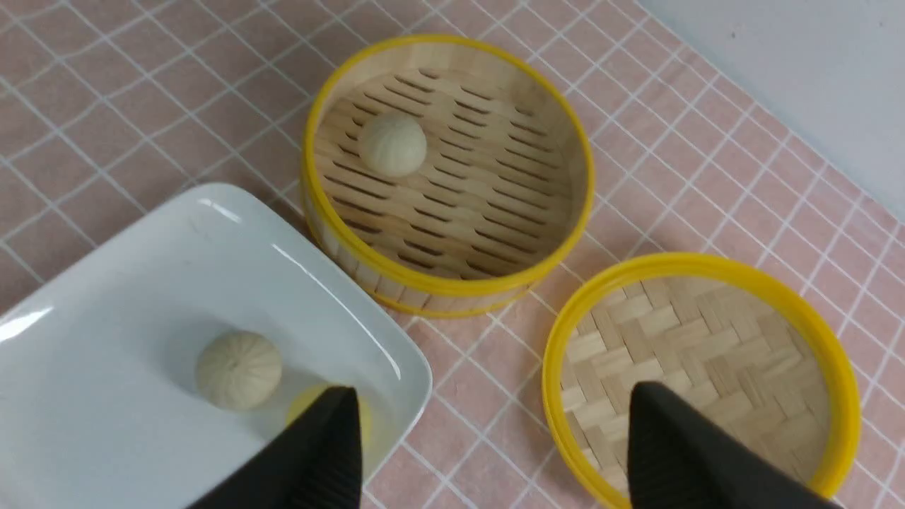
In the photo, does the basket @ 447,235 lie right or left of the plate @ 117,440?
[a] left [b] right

[b]

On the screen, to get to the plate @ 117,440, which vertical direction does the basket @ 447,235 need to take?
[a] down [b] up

[a]

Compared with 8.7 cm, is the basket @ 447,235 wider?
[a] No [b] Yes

[b]

